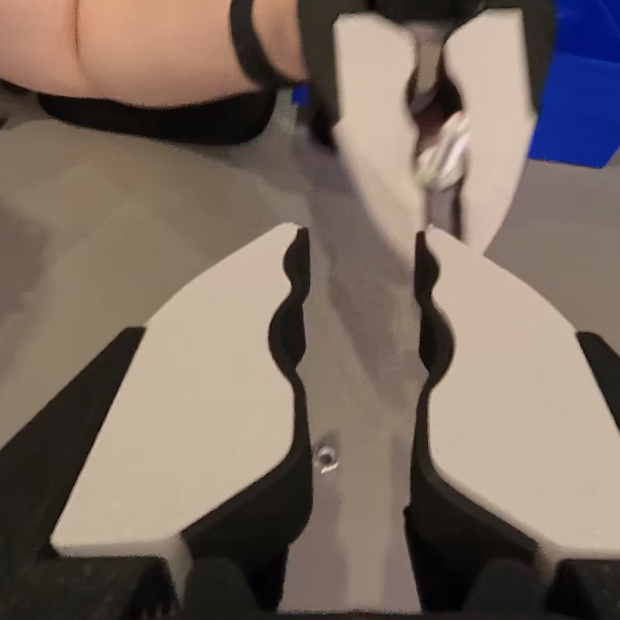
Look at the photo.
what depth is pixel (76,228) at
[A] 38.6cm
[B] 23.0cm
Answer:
[A] 38.6cm
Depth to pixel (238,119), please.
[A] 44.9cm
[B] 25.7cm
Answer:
[A] 44.9cm
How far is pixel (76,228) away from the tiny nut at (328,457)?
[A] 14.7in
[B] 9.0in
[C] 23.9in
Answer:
[B] 9.0in
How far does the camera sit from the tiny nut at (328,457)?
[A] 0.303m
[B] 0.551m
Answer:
[A] 0.303m
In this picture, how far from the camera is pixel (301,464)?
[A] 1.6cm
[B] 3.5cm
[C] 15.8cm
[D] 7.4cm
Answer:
[D] 7.4cm
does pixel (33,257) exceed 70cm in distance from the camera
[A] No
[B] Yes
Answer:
[A] No
